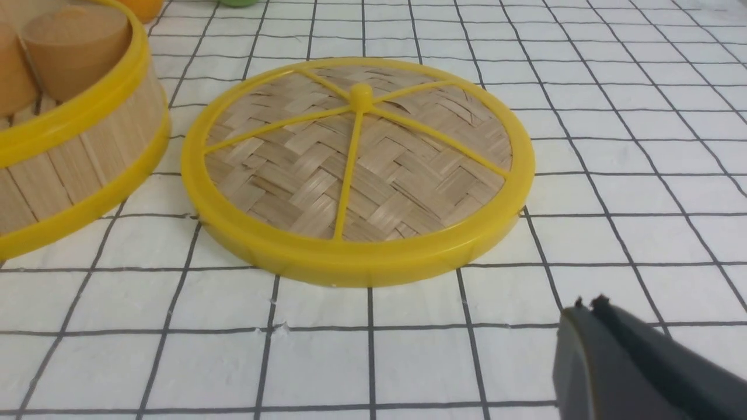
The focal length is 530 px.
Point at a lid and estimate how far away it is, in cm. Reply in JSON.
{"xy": [359, 146], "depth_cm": 30.9}
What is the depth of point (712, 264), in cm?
28.8
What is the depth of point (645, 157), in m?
0.359
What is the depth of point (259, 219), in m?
0.278
